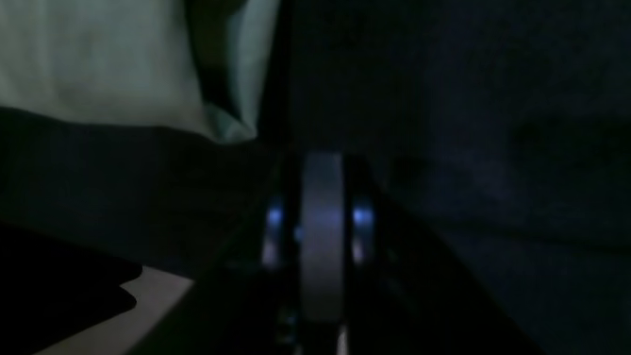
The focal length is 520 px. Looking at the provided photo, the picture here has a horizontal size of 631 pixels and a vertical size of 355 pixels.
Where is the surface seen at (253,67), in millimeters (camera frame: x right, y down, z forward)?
(-21, -38, 187)

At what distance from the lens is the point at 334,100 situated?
179 mm

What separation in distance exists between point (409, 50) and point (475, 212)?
0.181ft

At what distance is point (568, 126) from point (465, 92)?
31mm

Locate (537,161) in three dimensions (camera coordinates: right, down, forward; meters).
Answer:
(0.066, -0.004, 0.153)

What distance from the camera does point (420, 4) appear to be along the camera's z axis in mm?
156

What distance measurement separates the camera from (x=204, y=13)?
189 millimetres

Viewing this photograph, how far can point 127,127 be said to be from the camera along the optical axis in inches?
9.06

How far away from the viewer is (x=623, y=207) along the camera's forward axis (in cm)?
14.5

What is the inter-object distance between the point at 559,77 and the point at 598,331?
0.081 m

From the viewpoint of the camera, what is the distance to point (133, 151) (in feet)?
0.765

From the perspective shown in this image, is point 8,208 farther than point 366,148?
Yes

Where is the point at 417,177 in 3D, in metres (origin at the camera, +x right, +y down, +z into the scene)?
(0.034, 0.000, 0.172)

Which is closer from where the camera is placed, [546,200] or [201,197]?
[546,200]

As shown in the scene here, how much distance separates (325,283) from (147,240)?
18.2 centimetres

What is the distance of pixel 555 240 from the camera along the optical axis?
156 millimetres

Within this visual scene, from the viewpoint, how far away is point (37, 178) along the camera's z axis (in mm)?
273

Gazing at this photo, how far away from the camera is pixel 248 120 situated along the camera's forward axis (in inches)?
7.54

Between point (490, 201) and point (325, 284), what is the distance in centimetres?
9.5

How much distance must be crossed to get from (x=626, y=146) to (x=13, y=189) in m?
0.290
